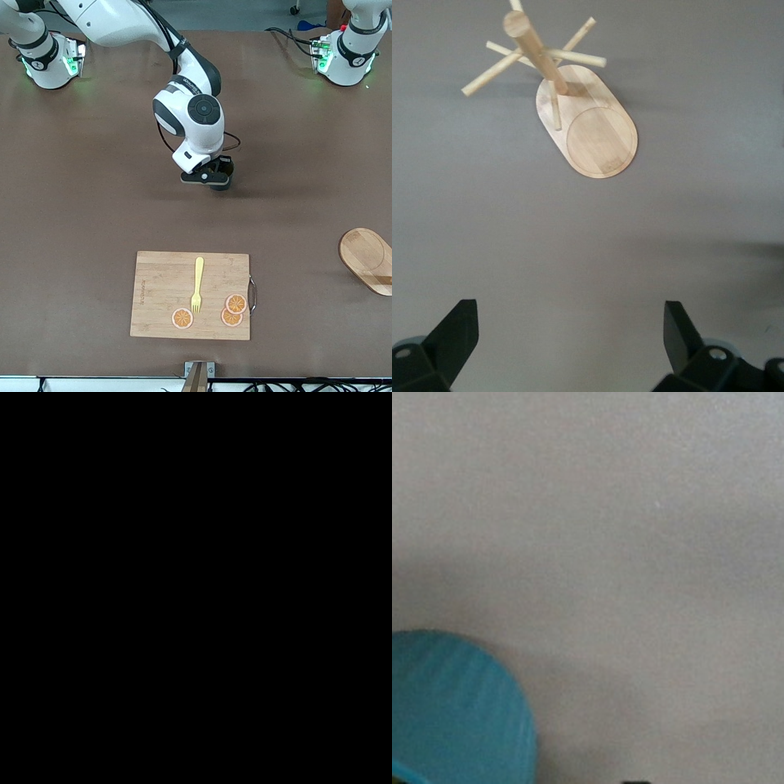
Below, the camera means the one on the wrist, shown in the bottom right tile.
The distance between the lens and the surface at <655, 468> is 0.20 meters.
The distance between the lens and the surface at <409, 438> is 0.19 meters.
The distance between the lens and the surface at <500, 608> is 0.20 meters.
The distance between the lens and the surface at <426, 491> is 0.20 meters.
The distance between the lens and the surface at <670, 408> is 0.20 meters.
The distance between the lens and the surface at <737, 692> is 0.21 meters.
